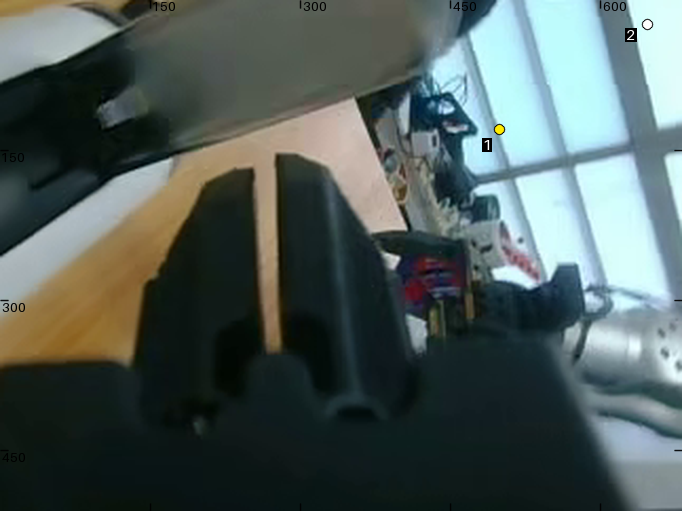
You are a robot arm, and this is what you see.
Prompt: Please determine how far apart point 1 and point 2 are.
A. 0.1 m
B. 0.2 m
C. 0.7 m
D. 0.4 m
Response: C

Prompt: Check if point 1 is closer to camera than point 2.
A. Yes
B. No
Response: B

